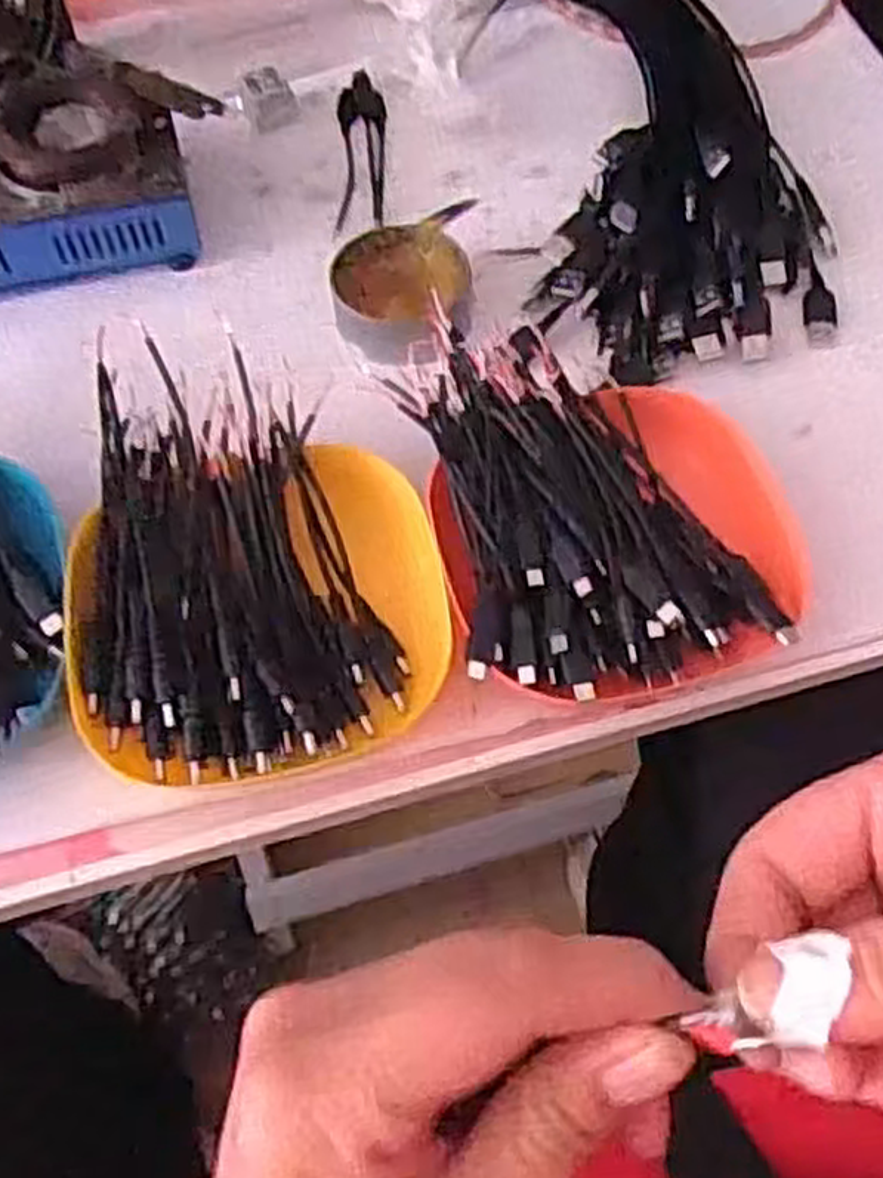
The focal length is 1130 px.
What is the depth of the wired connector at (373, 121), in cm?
59.6
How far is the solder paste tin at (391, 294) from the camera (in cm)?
53.2
